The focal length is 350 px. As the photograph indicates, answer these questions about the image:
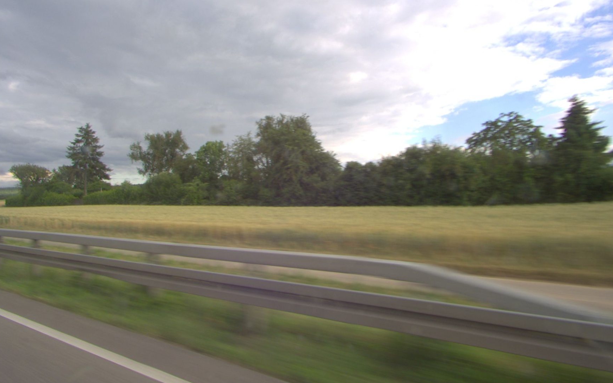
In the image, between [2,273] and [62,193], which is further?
[62,193]

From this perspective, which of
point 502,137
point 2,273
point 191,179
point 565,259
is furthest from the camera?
point 191,179

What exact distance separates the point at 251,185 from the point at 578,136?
1636 inches

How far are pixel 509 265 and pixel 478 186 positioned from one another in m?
23.0

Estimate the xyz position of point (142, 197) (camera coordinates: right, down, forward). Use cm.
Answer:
(-2809, 98, 5858)

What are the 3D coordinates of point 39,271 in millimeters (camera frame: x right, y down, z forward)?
(-5572, 1605, 7087)

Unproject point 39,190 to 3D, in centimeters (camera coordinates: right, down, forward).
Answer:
(-5819, -18, 7448)

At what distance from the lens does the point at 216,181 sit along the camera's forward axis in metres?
59.1

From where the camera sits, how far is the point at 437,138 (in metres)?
33.7

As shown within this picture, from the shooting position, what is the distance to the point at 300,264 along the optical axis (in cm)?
1246

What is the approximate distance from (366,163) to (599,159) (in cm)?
1998

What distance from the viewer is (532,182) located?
3007cm

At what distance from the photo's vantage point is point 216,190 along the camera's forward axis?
5378 cm

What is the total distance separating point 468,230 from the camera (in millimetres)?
13007

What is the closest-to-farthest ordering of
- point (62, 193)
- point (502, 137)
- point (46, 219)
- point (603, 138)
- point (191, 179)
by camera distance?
1. point (46, 219)
2. point (603, 138)
3. point (502, 137)
4. point (191, 179)
5. point (62, 193)

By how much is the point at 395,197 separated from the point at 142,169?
59806mm

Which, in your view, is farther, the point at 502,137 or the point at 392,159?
the point at 502,137

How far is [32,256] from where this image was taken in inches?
259

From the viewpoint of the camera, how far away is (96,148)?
66.8 meters

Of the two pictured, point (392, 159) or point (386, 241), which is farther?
point (392, 159)

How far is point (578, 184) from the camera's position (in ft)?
94.2

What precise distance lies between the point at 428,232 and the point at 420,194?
23.1 metres

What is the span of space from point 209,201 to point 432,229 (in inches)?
1598
